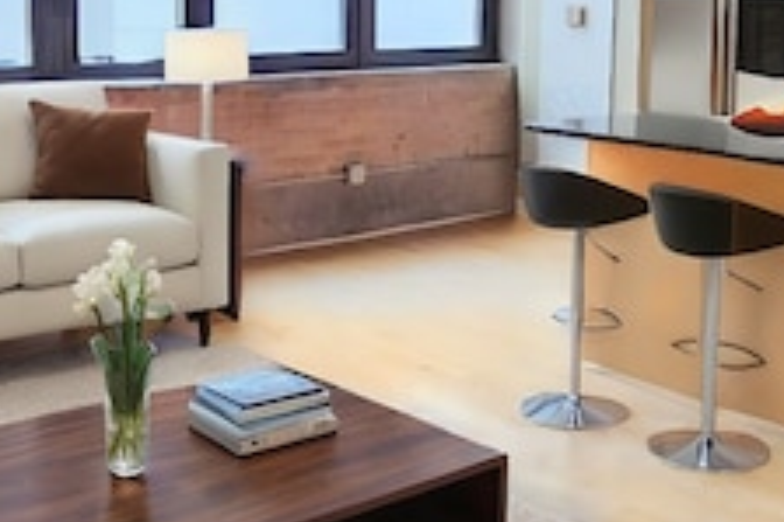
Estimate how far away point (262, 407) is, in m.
2.621
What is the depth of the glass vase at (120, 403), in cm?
239.2
